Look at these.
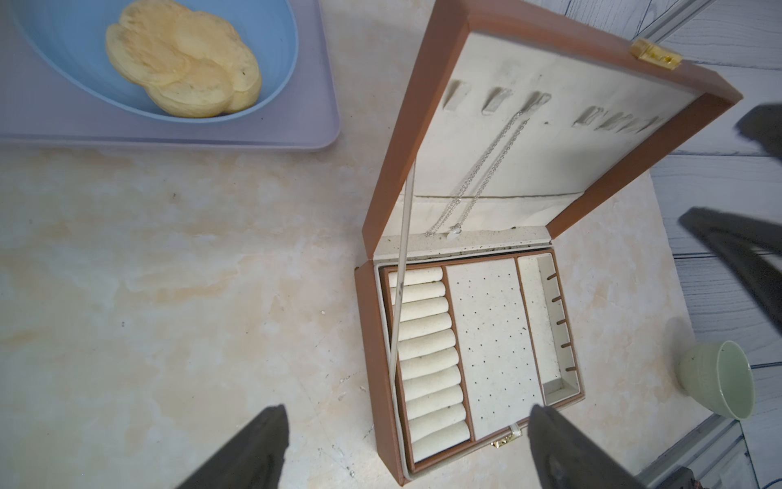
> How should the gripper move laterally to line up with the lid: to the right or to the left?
right
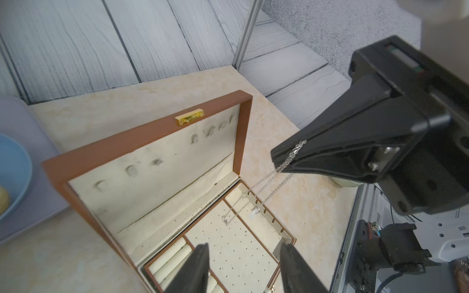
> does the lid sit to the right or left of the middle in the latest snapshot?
left
